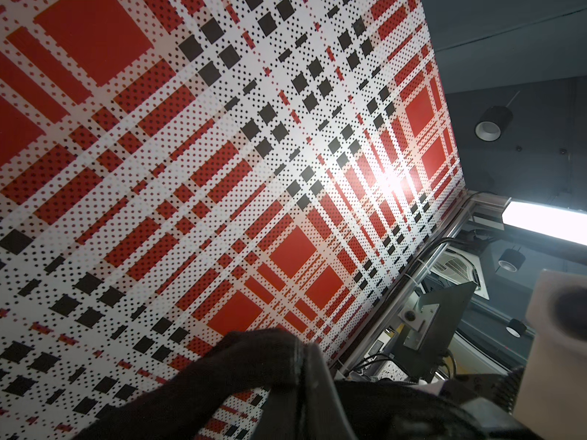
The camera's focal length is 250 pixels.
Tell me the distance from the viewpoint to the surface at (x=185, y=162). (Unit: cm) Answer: 32.7 cm
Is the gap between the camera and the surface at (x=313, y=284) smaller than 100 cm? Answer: yes
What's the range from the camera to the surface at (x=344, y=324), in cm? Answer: 56.2 cm
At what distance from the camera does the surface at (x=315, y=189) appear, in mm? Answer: 429 mm
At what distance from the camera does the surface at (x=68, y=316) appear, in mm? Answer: 313 mm
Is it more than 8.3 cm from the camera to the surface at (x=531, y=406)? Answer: yes
